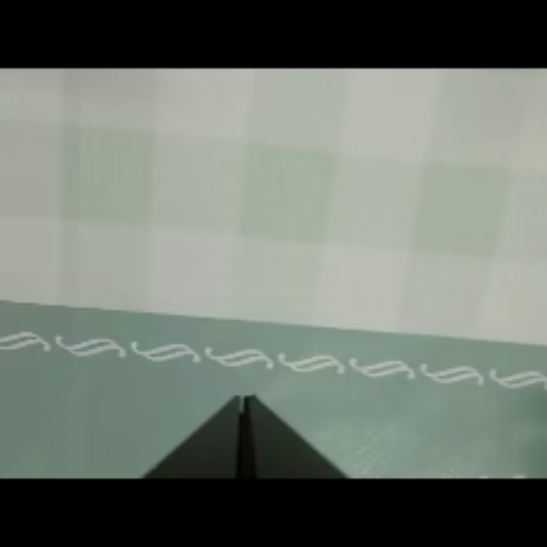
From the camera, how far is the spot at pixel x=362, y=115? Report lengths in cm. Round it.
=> Approx. 26 cm.
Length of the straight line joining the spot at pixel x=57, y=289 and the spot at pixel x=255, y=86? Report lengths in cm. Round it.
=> Approx. 14 cm.
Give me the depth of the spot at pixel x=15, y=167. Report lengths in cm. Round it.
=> Approx. 26 cm.
